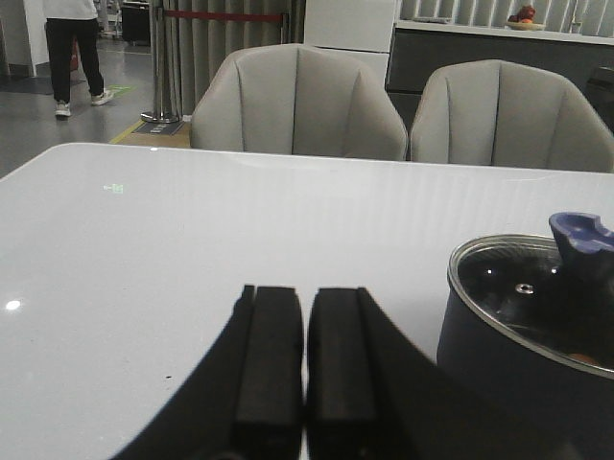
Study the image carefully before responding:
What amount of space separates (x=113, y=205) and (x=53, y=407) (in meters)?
0.34

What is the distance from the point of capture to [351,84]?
1.12m

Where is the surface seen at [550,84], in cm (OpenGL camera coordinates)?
(58.5, 30.0, -114.6)

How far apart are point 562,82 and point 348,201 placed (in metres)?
0.78

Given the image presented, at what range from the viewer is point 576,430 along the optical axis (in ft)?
0.90

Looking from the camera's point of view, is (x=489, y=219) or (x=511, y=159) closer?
(x=489, y=219)

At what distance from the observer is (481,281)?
408 mm

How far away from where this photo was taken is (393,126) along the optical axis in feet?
3.51

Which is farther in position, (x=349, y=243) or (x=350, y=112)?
(x=350, y=112)

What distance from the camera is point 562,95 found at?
1135 millimetres

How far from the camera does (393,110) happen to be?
3.585 ft

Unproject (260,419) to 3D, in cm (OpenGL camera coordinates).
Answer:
(-0.7, -3.1, -7.0)

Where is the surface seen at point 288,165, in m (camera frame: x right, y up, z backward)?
(-0.034, 0.076, -0.819)

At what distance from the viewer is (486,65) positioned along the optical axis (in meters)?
1.19

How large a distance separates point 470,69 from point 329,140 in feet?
1.30

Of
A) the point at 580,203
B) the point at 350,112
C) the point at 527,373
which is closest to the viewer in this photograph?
the point at 527,373

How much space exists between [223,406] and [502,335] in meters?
0.24

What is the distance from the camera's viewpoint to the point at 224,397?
0.232 feet

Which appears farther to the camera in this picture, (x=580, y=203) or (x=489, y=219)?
(x=580, y=203)

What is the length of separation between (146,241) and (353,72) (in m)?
0.76

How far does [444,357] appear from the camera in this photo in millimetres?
340

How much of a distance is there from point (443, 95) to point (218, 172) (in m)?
0.64

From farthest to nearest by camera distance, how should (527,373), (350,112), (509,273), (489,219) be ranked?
(350,112)
(489,219)
(509,273)
(527,373)
